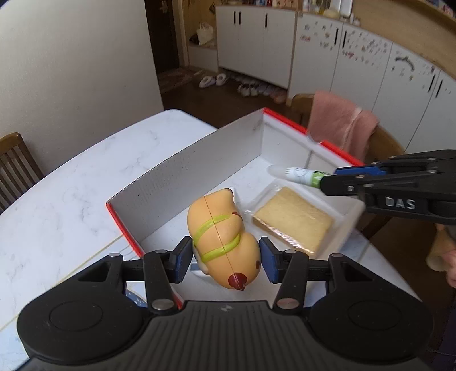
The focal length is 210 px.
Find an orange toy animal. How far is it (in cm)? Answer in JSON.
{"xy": [224, 237], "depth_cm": 13.5}
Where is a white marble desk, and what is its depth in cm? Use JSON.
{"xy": [71, 194], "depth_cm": 37.0}
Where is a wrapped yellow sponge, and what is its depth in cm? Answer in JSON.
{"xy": [293, 220], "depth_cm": 29.4}
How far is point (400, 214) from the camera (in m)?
0.10
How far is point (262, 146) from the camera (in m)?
0.39
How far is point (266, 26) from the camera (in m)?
1.53
